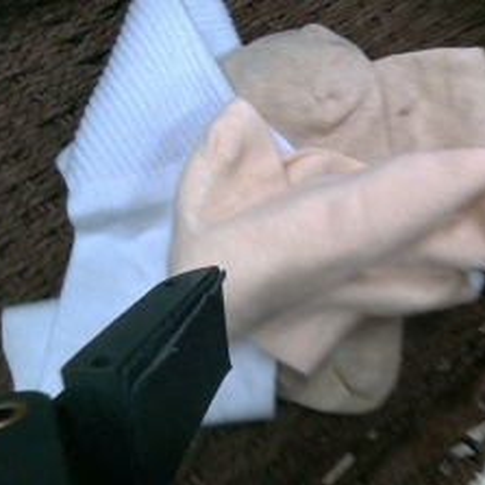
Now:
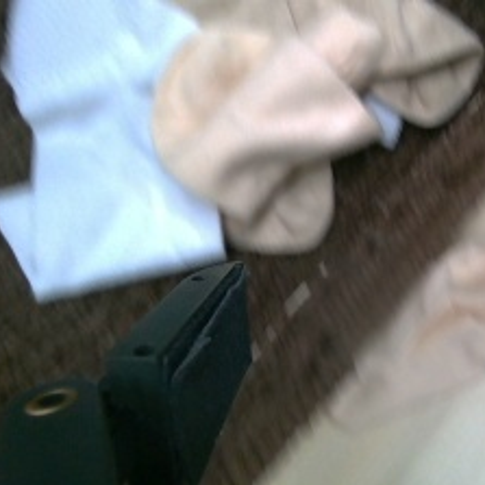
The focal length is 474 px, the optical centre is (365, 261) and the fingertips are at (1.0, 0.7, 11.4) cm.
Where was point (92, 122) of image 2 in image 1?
[143, 230]
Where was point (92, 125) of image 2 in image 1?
[143, 232]
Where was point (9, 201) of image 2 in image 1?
[26, 310]
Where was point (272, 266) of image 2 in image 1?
[320, 430]
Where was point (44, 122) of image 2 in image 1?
[90, 225]
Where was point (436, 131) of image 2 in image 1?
out of view
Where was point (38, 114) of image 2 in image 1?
[86, 214]
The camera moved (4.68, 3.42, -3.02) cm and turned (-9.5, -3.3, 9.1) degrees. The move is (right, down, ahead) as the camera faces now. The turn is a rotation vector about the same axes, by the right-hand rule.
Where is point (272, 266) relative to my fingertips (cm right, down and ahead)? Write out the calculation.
Match in image 1: (320, 430)
Lens distortion: small
Corrected for the turn = (320, 430) rotated by (9.5, 3.3, -9.1) degrees = (369, 348)
Parallax in x = 369 - 272 = 97 px
Pixels from centre = 369 - 365 = 4 px
Depth = (focal length * move right - pixels from centre * move ahead) / parallax = (474 * 4.68 - 4 * (-3.02)) / 97 = (2218.32 - (-12.08)) / 97 = 2230.4 / 97 = 23.0 cm
Right of the camera = (x - centre x) * depth / focal length = (272 - 365) * 23.0 / 474 = -4.5 cm
Down from the camera = (y - centre y) * depth / focal length = (266 - 261) * 23.0 / 474 = 0.2 cm
From the fingertips = (right, down, depth) - fingertips = (-4.5, 0.2, 23.0) - (1.0, 0.7, 11.4) = (-5.5, -0.5, 11.6) cm
Between the fingers? no
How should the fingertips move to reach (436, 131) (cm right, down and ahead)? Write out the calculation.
Match in image 1: out of view, so can't triangulate
Depth by eye: about 25.3 cm
Right of the camera = (x - centre x) * depth / focal length = (436 - 365) * 25.3 / 474 = 3.8 cm
Down from the camera = (y - centre y) * depth / focal length = (131 - 261) * 25.3 / 474 = -6.9 cm
From the fingertips = (right, down, depth) - fingertips = (3.8, -6.9, 25.3) - (1.0, 0.7, 11.4) = (2.8, -7.6, 13.9) cm
Between the fingers? no
